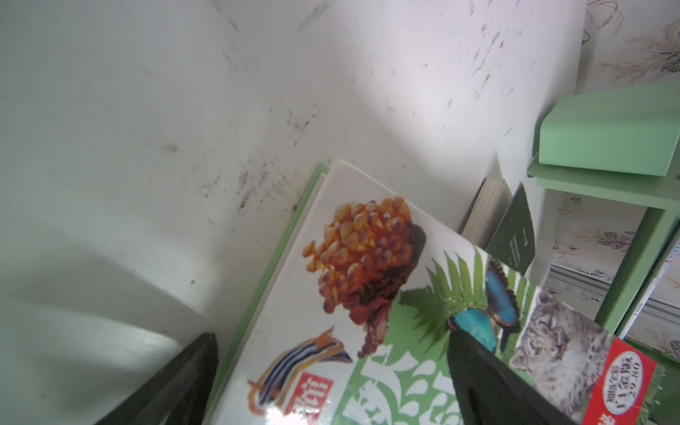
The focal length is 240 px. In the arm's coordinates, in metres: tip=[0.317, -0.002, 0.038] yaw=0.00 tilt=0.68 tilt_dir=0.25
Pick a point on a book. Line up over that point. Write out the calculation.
Book: at (338, 356)
Spot straight below the gripper: (336, 344)
Error right in the picture ≈ 0.000 m
Error up in the picture ≈ -0.004 m
Picture right, in the arm's axes = (cos(yaw), sin(yaw)) = (cos(0.00), sin(0.00)) = (1.000, 0.000)
Picture up, in the arm's axes = (-sin(yaw), cos(yaw)) = (0.000, 1.000)
Move = error right · picture right + error up · picture up = 0.000 · (1.000, 0.000) + (-0.004) · (0.000, 1.000) = (0.000, -0.004) m
Goal = tip + move = (0.317, -0.002) + (0.000, -0.004) = (0.317, -0.006) m
Length of the move = √(0.000² + (-0.004)²) = 0.004 m
Lined up before the move (within 0.02 m)? 0.004 < 0.02, so yes
